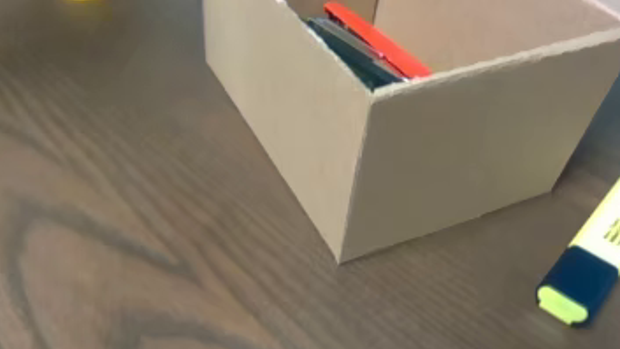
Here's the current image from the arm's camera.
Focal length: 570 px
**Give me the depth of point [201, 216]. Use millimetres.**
The range from the camera to point [201, 216] is 294 millimetres.

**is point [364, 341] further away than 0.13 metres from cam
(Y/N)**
Y

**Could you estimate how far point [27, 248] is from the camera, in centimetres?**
From the lens, point [27, 248] is about 26.9 centimetres away.

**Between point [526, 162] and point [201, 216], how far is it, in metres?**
The segment joining point [201, 216] and point [526, 162] has a length of 0.165 metres.

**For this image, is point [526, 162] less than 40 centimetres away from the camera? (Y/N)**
Y

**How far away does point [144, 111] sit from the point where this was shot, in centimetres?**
Point [144, 111] has a depth from the camera of 35.5 centimetres.

